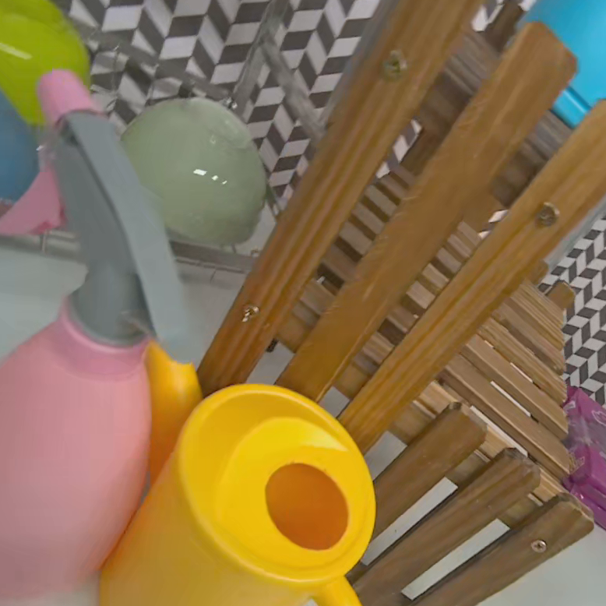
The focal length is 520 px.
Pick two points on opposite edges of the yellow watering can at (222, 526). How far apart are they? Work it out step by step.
Physical size ≈ 9.8 cm
Edge pixels: (139, 509), (360, 556)
Size in the image = √((360 − 139)² + (556 − 509)²) = 226 px
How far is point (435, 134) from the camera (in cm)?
20.9
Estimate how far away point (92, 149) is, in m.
0.160
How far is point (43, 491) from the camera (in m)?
0.203
